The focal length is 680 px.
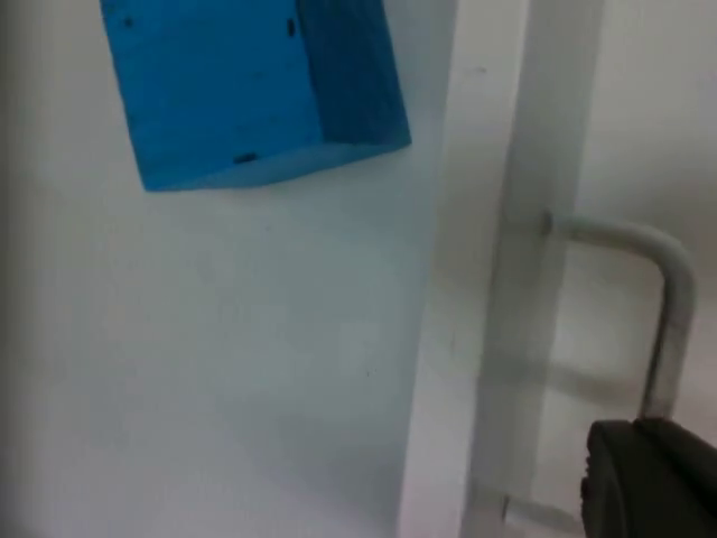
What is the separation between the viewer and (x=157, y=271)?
0.253 metres

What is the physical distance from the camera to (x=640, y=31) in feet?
0.526

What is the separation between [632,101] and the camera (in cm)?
16.2

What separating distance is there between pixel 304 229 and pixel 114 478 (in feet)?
0.443

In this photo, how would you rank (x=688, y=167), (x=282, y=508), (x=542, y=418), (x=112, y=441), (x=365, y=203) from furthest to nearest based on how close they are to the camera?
(x=112, y=441), (x=282, y=508), (x=365, y=203), (x=542, y=418), (x=688, y=167)

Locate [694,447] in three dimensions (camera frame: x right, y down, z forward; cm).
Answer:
(5.0, 2.5, 10.5)

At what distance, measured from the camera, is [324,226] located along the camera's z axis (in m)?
0.215

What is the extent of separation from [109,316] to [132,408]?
0.037 meters

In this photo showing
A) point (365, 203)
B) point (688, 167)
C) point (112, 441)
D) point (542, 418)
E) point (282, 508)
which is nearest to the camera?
point (688, 167)

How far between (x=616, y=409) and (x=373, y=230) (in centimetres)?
8.3

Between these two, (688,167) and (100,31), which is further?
(100,31)

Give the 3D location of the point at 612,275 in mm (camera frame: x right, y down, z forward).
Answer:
(60, -2, 167)

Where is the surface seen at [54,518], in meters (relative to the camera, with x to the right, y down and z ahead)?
(-0.120, 0.092, 0.270)

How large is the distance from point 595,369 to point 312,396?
9.2 centimetres

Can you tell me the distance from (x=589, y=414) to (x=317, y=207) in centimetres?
10.0

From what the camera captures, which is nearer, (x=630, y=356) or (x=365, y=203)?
(x=630, y=356)

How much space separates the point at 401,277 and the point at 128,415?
134 millimetres

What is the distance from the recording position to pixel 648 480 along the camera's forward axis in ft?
0.311

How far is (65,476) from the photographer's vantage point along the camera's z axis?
272mm

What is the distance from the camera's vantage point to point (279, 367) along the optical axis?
0.230 metres

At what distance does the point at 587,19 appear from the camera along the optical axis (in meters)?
0.162

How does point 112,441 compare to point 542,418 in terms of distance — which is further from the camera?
point 112,441

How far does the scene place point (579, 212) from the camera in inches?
6.72
